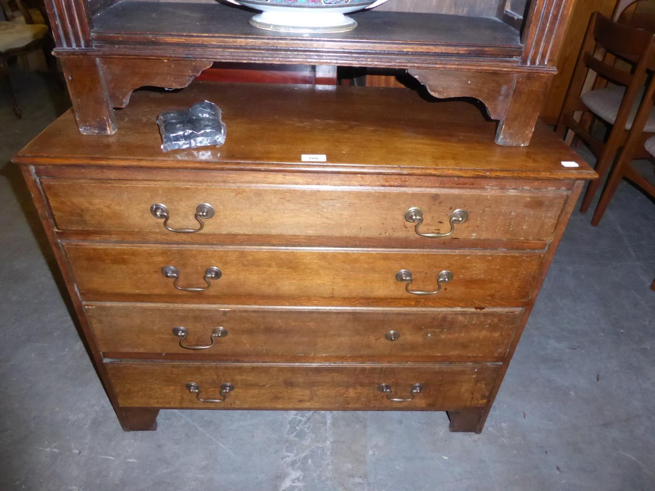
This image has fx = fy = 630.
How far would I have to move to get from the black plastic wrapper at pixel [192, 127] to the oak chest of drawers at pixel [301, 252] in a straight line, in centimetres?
About 29.9 cm.
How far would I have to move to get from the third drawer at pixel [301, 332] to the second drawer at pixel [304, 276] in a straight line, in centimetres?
About 14.4 cm.
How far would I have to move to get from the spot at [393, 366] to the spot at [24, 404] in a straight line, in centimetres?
About 91.7 cm.
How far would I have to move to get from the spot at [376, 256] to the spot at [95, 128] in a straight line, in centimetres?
About 56.2 cm.
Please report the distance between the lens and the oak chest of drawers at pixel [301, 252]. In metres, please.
About 1.177 m.
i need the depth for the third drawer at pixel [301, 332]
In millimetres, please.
About 1289 mm.
